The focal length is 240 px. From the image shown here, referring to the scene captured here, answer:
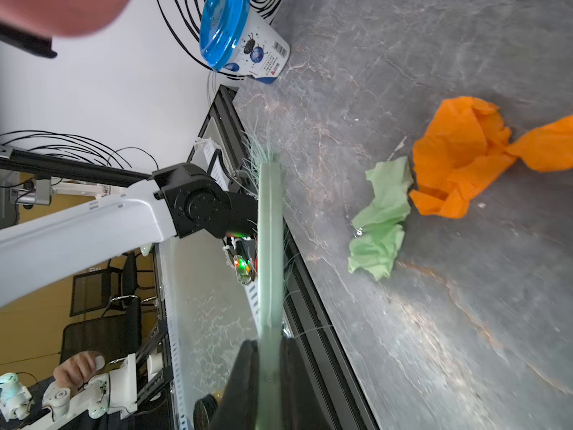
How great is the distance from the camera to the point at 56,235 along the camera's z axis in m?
0.215

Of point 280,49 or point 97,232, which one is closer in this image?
point 97,232

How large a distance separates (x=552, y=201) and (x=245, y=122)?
0.399 meters

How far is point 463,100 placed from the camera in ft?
0.617

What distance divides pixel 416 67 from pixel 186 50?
0.417m

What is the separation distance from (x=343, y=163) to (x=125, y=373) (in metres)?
0.916

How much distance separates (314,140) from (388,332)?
0.219 metres

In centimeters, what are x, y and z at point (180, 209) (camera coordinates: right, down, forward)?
(-12.5, -0.6, 27.2)

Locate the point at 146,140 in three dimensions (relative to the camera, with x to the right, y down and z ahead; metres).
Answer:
(-0.338, -0.168, 0.552)

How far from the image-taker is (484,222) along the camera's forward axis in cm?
19.3

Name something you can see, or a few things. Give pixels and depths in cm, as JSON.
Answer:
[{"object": "mint green brush", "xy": [270, 242], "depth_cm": 9.0}]

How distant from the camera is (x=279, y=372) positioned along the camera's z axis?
79mm

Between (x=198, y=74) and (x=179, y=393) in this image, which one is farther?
(x=179, y=393)

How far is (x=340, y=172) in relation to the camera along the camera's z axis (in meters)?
0.285

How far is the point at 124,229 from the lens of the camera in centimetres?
24.9

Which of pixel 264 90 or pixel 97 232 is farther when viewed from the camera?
pixel 264 90

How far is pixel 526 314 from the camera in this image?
0.172m

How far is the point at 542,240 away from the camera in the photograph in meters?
0.171
